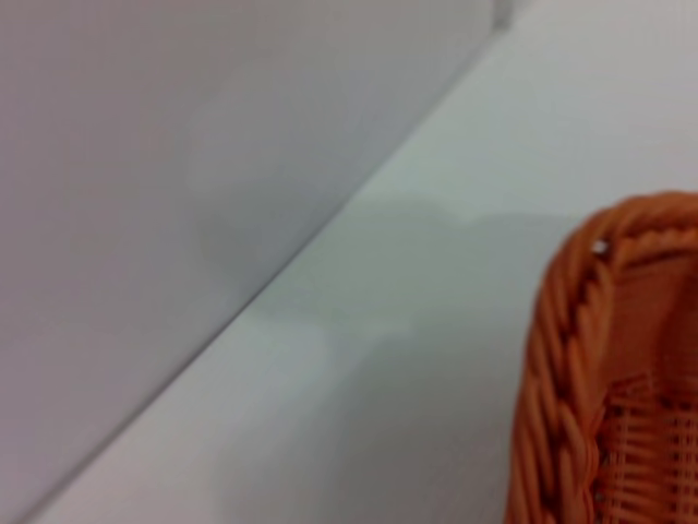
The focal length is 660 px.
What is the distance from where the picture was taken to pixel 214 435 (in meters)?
0.33

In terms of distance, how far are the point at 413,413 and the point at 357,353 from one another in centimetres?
4.1

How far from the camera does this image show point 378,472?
310mm

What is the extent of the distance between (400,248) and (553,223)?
79mm

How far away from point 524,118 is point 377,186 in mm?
90

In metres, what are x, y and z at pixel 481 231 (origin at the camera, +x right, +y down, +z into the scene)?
(0.072, -0.017, 0.344)

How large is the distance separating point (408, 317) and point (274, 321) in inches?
2.75

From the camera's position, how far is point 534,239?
13.34 inches

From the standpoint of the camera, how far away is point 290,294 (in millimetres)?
352

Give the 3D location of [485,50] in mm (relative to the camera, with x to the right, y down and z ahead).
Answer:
(85, -126, 394)

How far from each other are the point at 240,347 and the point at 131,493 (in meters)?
0.09

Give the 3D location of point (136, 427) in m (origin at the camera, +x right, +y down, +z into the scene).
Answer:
(-0.103, 0.082, 0.338)

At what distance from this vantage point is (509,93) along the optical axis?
14.94 inches

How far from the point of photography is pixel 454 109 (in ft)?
1.26

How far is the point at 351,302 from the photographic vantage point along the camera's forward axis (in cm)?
34.3

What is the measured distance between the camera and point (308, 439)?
32.2 centimetres

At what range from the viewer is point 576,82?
14.87 inches

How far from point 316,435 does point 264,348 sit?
5.2 centimetres
